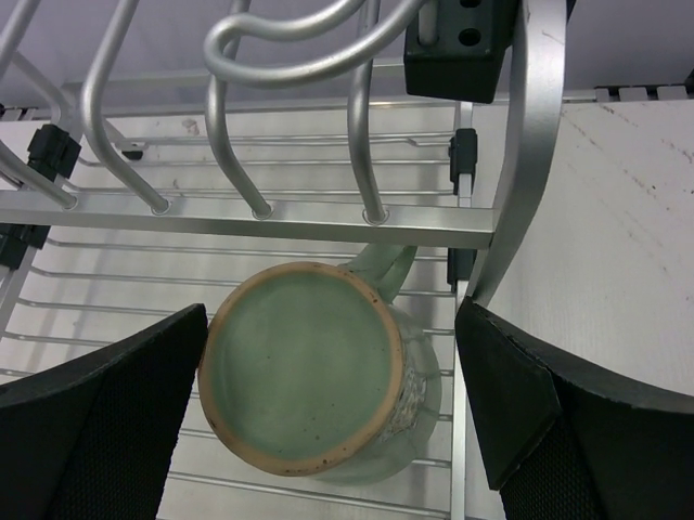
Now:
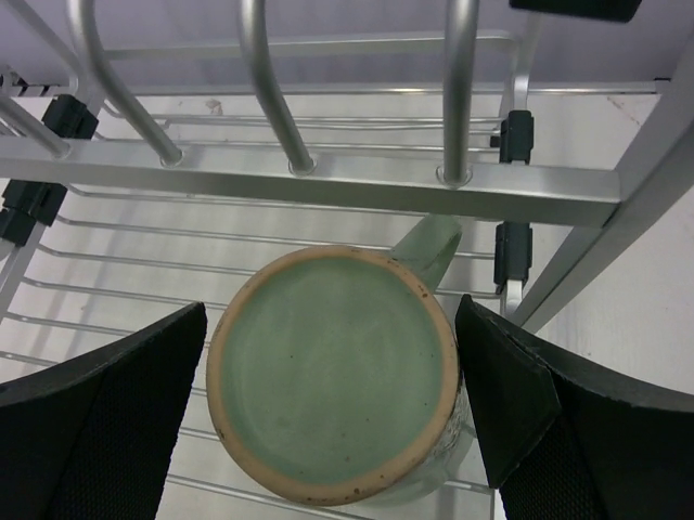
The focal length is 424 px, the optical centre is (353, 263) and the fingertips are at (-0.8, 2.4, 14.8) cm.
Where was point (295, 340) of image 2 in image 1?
[270, 344]
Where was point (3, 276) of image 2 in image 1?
[0, 299]
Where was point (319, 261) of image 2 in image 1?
[287, 276]
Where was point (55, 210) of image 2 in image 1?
[45, 234]
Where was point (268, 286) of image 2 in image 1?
[245, 299]
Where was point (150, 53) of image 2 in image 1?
[128, 84]
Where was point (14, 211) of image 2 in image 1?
[7, 237]
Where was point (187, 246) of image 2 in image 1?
[171, 261]
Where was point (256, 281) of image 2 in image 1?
[235, 295]
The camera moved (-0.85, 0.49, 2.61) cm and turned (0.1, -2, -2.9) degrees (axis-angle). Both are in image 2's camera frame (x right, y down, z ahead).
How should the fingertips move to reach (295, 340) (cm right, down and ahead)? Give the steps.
Same point in image 1: (270, 344)
Lens distortion: small
With the camera's turn undone = (270, 344) rotated by (-0.1, 2, 2.9) degrees = (281, 340)
Parallax in x = 281 - 295 = -14 px
Pixels from centre = 281 - 353 = -72 px
Depth = (focal length * move right - pixels from centre * move ahead) / parallax = (424 * (-0.85) - (-72) * 2.61) / (-14) = (-360.4 - (-187.92)) / (-14) = -172.48 / (-14) = 12.3 cm
Right of the camera = (x - centre x) * depth / focal length = (295 - 353) * 12.3 / 424 = -1.7 cm
Down from the camera = (y - centre y) * depth / focal length = (340 - 263) * 12.3 / 424 = 2.2 cm
Offset = (right, down, depth) - fingertips = (-1.7, 2.2, 12.3) - (-0.8, 2.4, 14.8) = (-0.9, -0.2, -2.5) cm
Between the fingers? no
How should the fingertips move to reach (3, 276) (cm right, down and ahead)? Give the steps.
Same point in image 1: (0, 299)
Lens distortion: small
With the camera's turn undone = (0, 299) rotated by (-0.1, 2, 2.9) degrees = (23, 282)
Parallax in x = 23 - 3 = 20 px
Pixels from centre = 23 - 353 = -330 px
Depth = (focal length * move right - pixels from centre * move ahead) / parallax = (424 * (-0.85) - (-330) * 2.61) / 20 = (-360.4 - (-861.3)) / 20 = 500.9 / 20 = 25.0 cm
Right of the camera: about -20.9 cm
Down from the camera: about 0.8 cm
Offset = (right, down, depth) - fingertips = (-20.9, 0.8, 25.0) - (-0.8, 2.4, 14.8) = (-20.1, -1.6, 10.2) cm
Between the fingers? no
